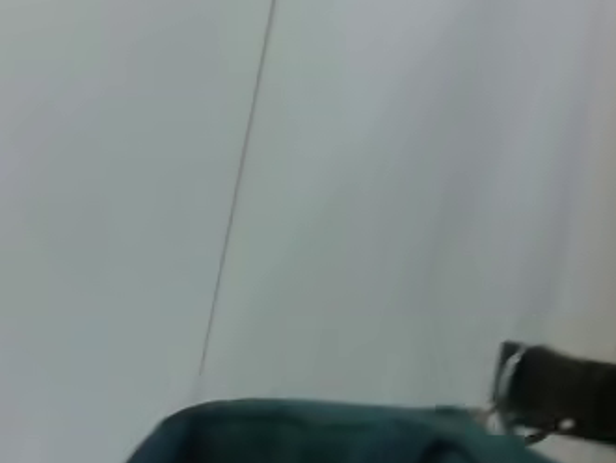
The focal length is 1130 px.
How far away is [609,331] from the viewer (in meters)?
1.58

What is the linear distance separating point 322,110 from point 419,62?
0.15 m

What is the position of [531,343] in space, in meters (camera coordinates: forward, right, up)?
(1.311, 0.253, -0.128)

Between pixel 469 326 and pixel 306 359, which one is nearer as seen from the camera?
pixel 306 359

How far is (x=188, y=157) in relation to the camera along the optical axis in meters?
0.71

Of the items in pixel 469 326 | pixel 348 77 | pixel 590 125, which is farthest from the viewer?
pixel 590 125

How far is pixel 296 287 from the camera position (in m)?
0.85

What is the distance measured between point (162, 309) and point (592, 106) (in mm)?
804

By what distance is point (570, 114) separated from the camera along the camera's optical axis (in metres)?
1.30

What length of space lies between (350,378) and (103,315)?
333 mm

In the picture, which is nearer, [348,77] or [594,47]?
[348,77]

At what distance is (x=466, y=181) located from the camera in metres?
1.08

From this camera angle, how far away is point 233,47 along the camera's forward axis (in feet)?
2.41

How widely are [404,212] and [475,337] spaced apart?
24.1cm

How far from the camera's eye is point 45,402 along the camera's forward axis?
62.7 cm

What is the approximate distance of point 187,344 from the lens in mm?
735

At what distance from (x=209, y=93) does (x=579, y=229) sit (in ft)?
2.60

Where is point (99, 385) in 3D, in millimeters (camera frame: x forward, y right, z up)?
(665, -124, -92)

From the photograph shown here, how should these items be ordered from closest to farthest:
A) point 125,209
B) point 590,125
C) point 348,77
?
point 125,209 < point 348,77 < point 590,125

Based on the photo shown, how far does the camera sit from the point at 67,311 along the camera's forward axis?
63.3cm

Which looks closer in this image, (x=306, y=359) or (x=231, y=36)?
(x=231, y=36)

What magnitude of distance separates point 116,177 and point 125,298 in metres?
0.08

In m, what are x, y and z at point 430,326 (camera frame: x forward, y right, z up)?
(1.067, 0.114, -0.089)
